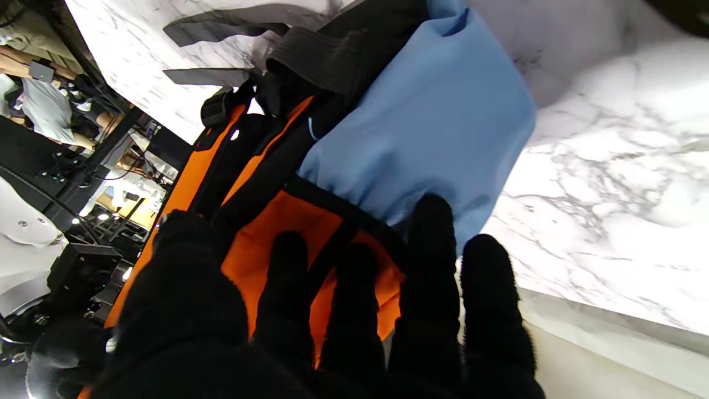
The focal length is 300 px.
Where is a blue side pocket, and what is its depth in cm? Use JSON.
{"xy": [426, 123], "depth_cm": 12.6}
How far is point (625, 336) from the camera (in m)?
0.49
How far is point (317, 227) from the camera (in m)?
0.14
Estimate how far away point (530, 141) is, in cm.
20.3
